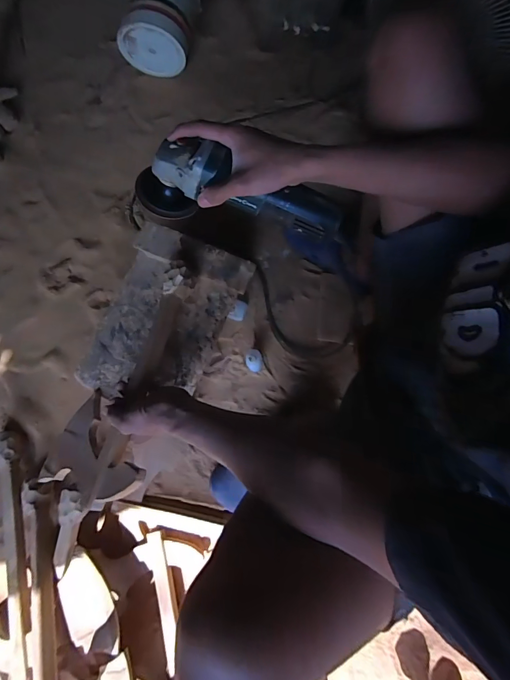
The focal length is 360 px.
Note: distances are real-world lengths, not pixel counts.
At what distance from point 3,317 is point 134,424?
0.538 m

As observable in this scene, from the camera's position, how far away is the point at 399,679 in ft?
2.524

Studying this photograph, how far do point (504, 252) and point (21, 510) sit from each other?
0.873 m

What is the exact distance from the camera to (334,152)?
0.372 meters

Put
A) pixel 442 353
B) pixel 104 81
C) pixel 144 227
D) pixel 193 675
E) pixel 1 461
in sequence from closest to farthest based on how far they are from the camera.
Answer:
pixel 193 675
pixel 442 353
pixel 144 227
pixel 1 461
pixel 104 81

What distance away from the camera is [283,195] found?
432 millimetres

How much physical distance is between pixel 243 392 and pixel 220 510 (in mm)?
219

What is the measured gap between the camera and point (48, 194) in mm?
816

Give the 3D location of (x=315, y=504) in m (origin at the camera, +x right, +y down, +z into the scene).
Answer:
(0.048, 0.130, 0.349)

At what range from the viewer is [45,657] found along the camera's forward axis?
0.633 metres

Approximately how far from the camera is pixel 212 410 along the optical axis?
0.495 metres

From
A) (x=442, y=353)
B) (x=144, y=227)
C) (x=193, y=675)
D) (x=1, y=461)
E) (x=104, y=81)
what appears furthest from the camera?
(x=104, y=81)

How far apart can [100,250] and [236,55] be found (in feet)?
2.183

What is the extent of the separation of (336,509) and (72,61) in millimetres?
1196

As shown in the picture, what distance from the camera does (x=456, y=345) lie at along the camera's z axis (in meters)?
0.353

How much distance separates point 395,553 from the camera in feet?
0.898

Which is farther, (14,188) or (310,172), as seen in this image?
(14,188)

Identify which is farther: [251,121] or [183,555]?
[251,121]

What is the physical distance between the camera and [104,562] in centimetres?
74.3

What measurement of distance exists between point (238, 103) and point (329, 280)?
0.540 metres

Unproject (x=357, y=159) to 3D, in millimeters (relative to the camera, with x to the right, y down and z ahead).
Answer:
(112, -203, 373)

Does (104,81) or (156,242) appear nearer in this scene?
(156,242)

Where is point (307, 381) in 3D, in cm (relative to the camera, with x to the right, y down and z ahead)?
(10.4, 6.8, 79.5)
